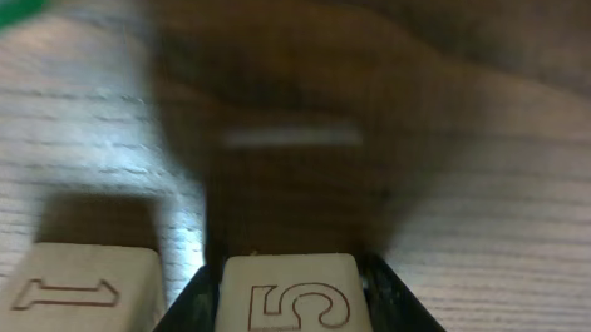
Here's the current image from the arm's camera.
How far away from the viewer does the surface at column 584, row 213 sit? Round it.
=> 9 cm
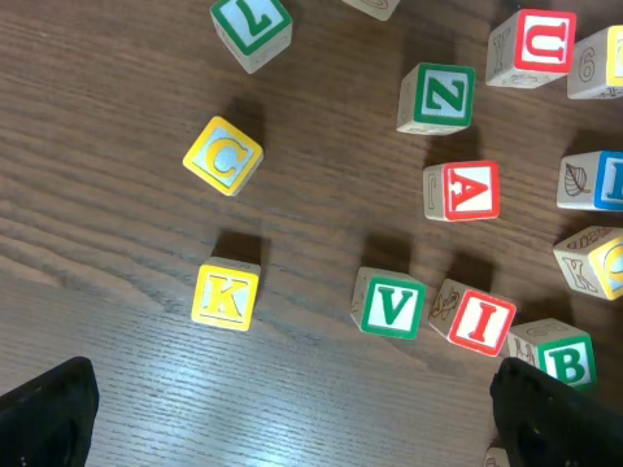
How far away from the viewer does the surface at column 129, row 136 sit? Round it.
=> 23 cm
